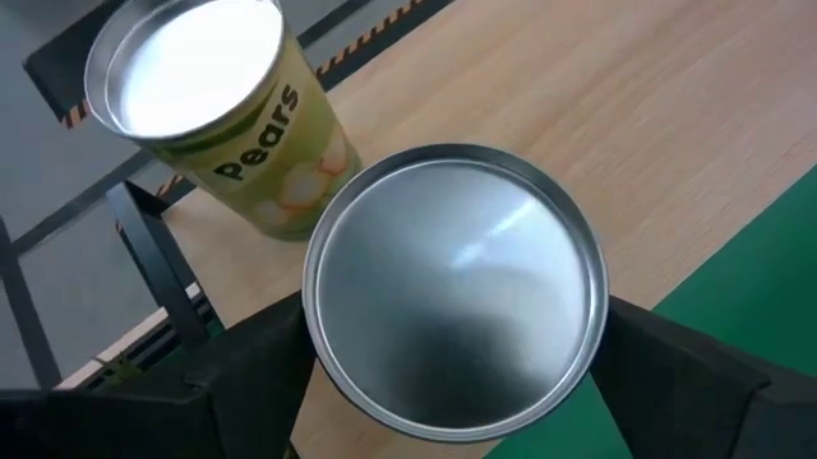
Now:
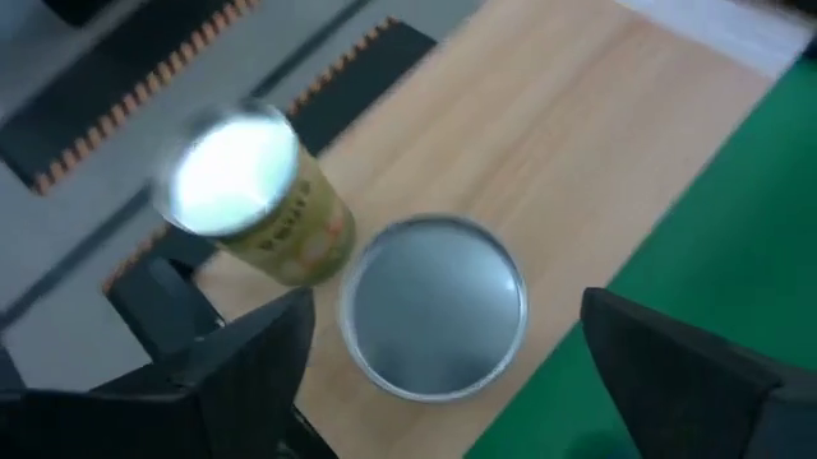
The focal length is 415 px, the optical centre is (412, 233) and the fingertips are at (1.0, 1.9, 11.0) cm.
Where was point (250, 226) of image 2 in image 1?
[204, 132]
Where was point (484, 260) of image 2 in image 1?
[525, 213]
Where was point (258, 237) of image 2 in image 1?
[218, 154]
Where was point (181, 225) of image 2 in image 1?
[119, 128]
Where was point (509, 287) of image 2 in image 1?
[564, 260]
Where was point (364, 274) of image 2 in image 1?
[352, 213]
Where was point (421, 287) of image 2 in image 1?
[429, 245]
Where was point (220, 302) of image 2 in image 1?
[187, 244]
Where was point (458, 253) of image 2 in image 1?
[491, 199]
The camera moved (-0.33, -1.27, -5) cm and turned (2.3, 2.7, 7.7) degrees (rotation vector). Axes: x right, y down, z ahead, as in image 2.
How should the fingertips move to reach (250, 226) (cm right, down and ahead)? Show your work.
In image 1: (204, 132)
Lens distortion: small
With the camera's turn undone = (204, 132) rotated by (-2.3, -2.7, -7.7) degrees = (170, 178)
Disparity in x = 170 - 250 = -80 px
Pixels from centre = 170 - 412 = -242 px
Depth = (focal length × move right - pixels from centre × move ahead) / disparity = (415 × (-0.33) - (-242) × (-5)) / (-80) = (-136.95 - 1210) / (-80) = -1346.95 / (-80) = 16.8 cm
Right of the camera = (x - centre x) × depth / focal length = (250 - 412) × 16.8 / 415 = -6.6 cm
Down from the camera = (y - centre y) × depth / focal length = (226 - 233) × 16.8 / 415 = -0.3 cm
Offset = (right, down, depth) - fingertips = (-6.6, -0.3, 16.8) - (1.0, 1.9, 11.0) = (-7.6, -2.2, 5.8) cm
Between the fingers? no
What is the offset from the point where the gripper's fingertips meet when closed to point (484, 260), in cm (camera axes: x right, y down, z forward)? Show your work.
In image 1: (525, 213)
Lens distortion: small
With the camera's turn undone = (525, 213) rotated by (-2.3, -2.7, -7.7) degrees = (502, 216)
Disparity in y = 216 - 260 = -44 px
Pixels from centre = 216 - 233 = -17 px
Depth = (focal length × move down - pixels from centre × move ahead) / disparity = (415 × (-1.27) - (-17) × (-5)) / (-44) = (-527.05 - 85) / (-44) = -612.05 / (-44) = 13.9 cm
Right of the camera = (x - centre x) × depth / focal length = (484 - 412) × 13.9 / 415 = 2.4 cm
Down from the camera = (y - centre y) × depth / focal length = (260 - 233) × 13.9 / 415 = 0.9 cm
Offset = (right, down, depth) - fingertips = (2.4, 0.9, 13.9) - (1.0, 1.9, 11.0) = (1.4, -1.0, 2.9) cm
Between the fingers? no
